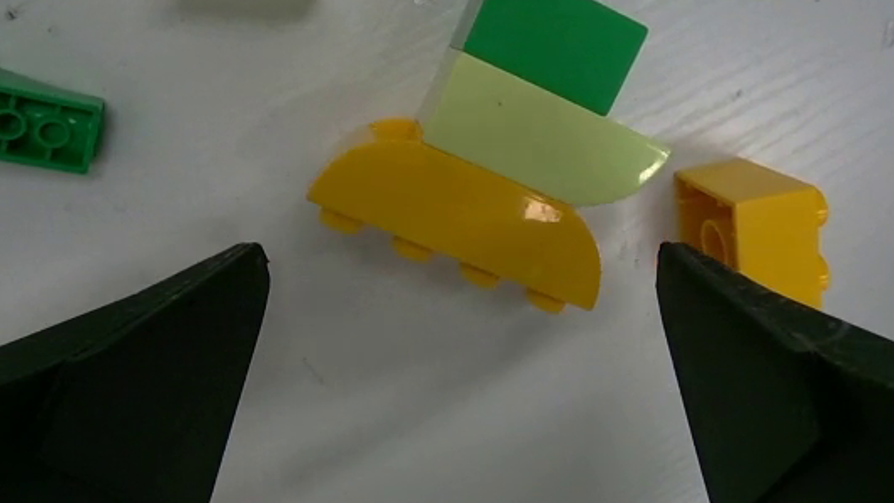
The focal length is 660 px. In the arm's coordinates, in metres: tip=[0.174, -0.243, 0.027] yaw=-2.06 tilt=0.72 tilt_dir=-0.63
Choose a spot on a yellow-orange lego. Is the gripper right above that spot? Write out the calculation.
Yellow-orange lego: at (753, 217)
Going straight down, the gripper lands at: (457, 257)
Offset right in the image ≈ 0.062 m
Offset up in the image ≈ 0.011 m
Image right, in the arm's axes = (cos(yaw), sin(yaw)) = (cos(-2.06), sin(-2.06)) = (-0.470, -0.883)
Image up, in the arm's axes = (-sin(yaw), cos(yaw)) = (0.883, -0.470)
Move = offset right × image right + offset up × image up = 0.062 × (-0.470, -0.883) + 0.011 × (0.883, -0.470) = (-0.019, -0.060) m
Goal = tip + move = (0.174, -0.243) + (-0.019, -0.060) = (0.155, -0.303) m
Length of the move = √((-0.019)² + (-0.060)²) = 0.063 m
Lined up (within 0.02 m)? 0.063 ≥ 0.02, so no
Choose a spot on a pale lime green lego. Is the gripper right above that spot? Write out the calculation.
Pale lime green lego: at (484, 116)
Going straight down, the gripper lands at: (457, 257)
Offset right in the image ≈ 0.004 m
Offset up in the image ≈ 0.034 m
Image right, in the arm's axes = (cos(yaw), sin(yaw)) = (cos(-2.06), sin(-2.06)) = (-0.470, -0.883)
Image up, in the arm's axes = (-sin(yaw), cos(yaw)) = (0.883, -0.470)
Move = offset right × image right + offset up × image up = 0.004 × (-0.470, -0.883) + 0.034 × (0.883, -0.470) = (0.028, -0.020) m
Goal = tip + move = (0.174, -0.243) + (0.028, -0.020) = (0.202, -0.263) m
Length of the move = √(0.028² + (-0.020)²) = 0.034 m
Lined up (within 0.02 m)? 0.034 ≥ 0.02, so no
